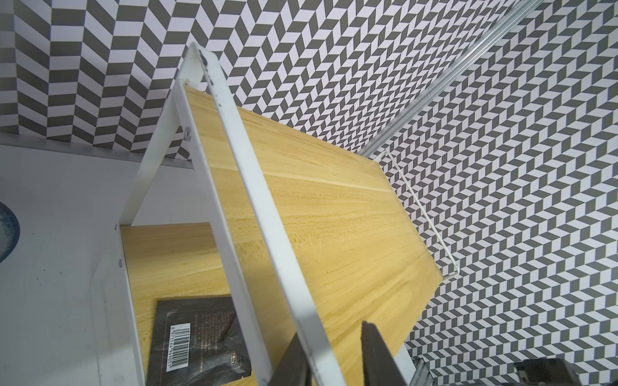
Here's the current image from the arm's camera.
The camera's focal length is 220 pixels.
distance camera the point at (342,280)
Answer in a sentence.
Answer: The depth of the point at (342,280) is 5.7 inches.
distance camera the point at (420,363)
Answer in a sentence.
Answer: The depth of the point at (420,363) is 29.8 inches.
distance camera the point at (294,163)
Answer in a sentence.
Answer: The depth of the point at (294,163) is 6.8 inches.
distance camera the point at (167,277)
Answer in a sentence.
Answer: The depth of the point at (167,277) is 8.7 inches.
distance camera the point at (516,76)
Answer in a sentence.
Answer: The depth of the point at (516,76) is 24.0 inches.
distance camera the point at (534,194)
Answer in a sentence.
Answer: The depth of the point at (534,194) is 23.4 inches.
